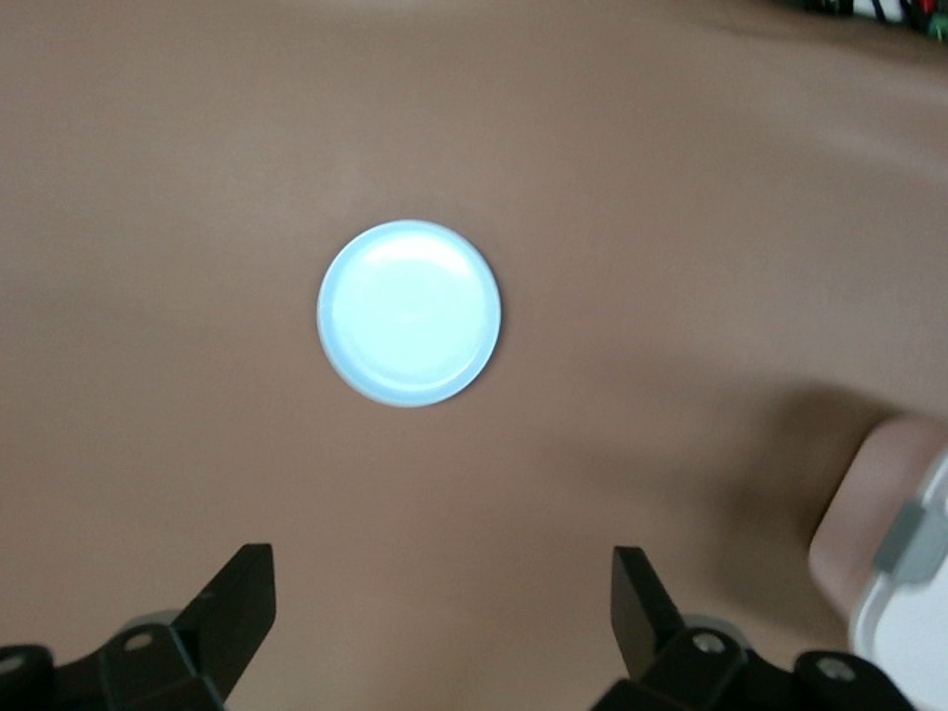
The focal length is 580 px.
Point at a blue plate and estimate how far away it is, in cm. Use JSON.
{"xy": [409, 313], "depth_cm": 58.7}
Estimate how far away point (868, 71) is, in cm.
53.0
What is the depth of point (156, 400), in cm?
63.3
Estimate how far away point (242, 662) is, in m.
0.130
